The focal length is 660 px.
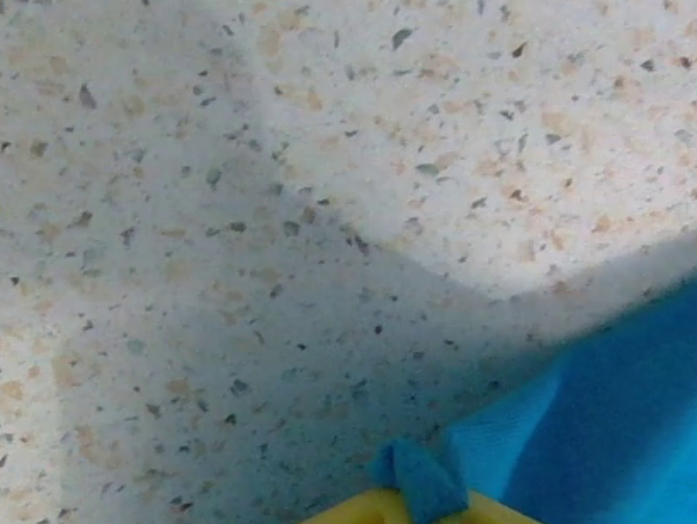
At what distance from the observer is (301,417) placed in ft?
0.439

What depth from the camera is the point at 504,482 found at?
0.121m

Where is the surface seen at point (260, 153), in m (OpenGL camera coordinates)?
(-0.016, 0.020, -0.127)

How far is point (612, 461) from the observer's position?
0.125 m

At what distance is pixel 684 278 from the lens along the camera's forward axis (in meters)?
0.138

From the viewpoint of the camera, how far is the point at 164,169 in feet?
0.414

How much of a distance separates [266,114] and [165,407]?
2.33 inches

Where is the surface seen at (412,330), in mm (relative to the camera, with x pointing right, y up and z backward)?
(13, -14, -134)

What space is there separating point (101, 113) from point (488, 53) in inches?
2.89

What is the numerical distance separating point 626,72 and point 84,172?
10.7 centimetres

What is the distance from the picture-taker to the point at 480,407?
0.449ft

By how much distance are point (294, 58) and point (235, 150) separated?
2.0 centimetres

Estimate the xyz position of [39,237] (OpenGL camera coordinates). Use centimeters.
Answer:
(-5.6, 0.4, -12.6)

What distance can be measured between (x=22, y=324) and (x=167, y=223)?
32mm

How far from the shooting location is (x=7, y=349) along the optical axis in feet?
0.418

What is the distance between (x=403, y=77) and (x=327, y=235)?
0.111 feet

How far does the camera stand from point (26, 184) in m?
0.125

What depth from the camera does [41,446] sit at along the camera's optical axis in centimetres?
13.0
